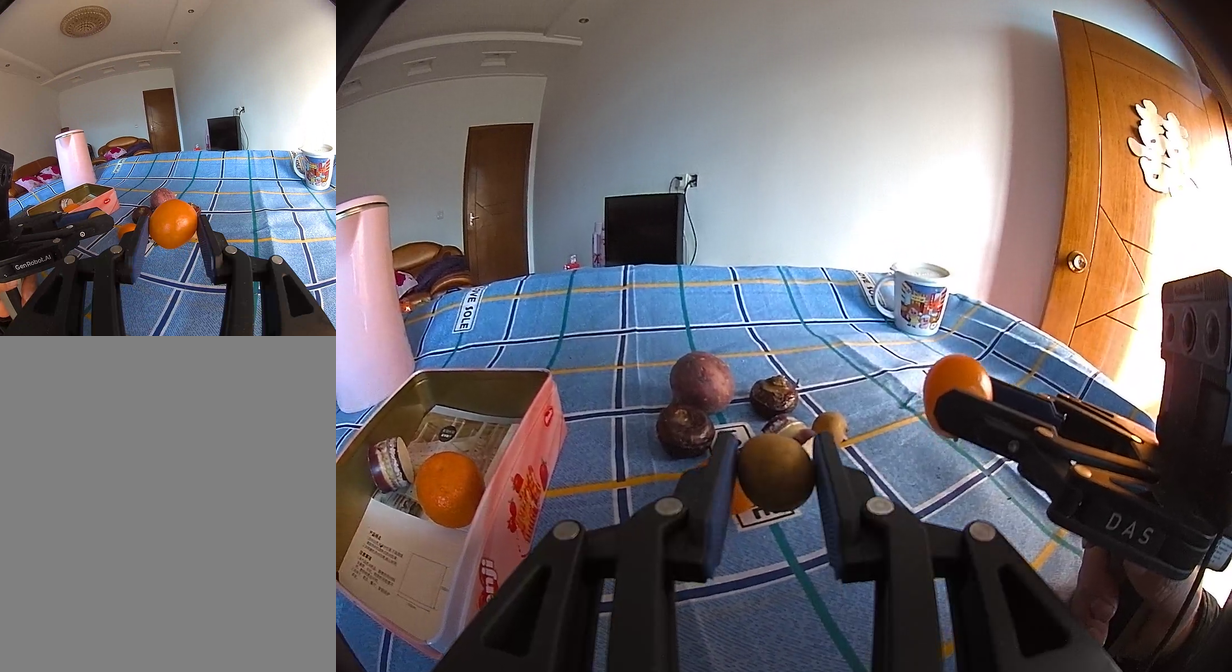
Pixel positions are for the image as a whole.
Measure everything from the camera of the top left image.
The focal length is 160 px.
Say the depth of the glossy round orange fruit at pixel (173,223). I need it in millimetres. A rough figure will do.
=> 104
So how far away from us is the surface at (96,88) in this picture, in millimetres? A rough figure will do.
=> 3856
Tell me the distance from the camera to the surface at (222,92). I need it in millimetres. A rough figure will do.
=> 1904
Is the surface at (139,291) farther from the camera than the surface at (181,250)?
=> no
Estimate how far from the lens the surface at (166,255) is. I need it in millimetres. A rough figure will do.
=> 186
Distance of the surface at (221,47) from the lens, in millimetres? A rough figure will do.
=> 1550
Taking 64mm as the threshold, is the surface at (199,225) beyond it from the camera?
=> yes
